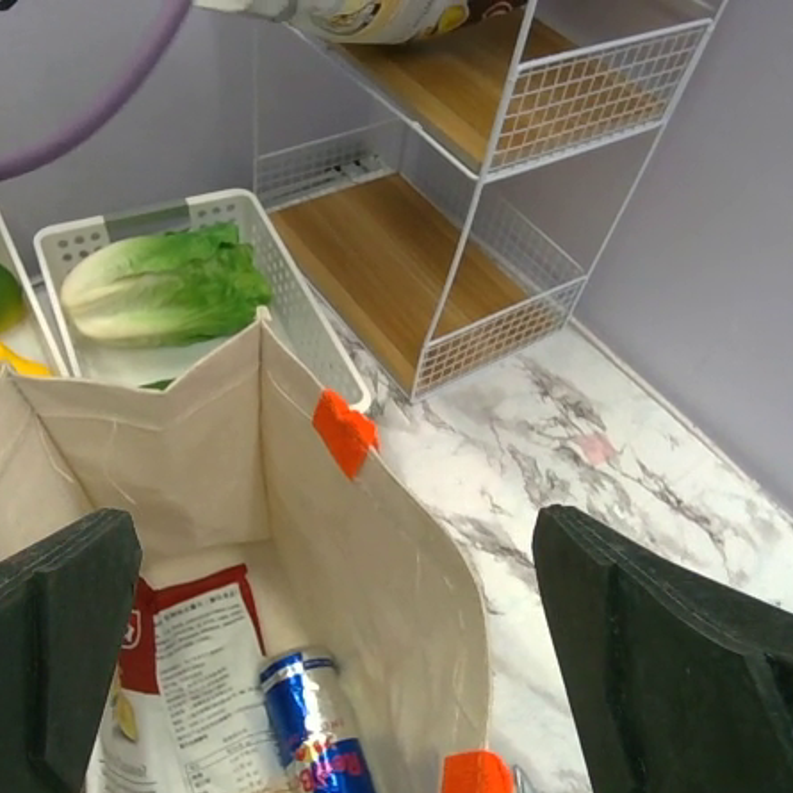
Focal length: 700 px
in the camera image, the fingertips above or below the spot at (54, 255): Below.
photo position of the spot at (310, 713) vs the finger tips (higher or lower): Lower.
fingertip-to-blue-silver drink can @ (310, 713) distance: 34.2 cm.
